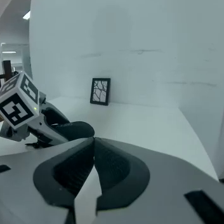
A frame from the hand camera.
> The point at x=160, y=16 is it farther from camera than the case at pixel x=74, y=129?
Yes
> How far from the camera would you say the point at x=167, y=120 is? Roughly is fine.
About 39 cm
> How far do you reckon the case at pixel x=74, y=129 is from the point at x=167, y=120? Roughly is fine.
About 36 cm
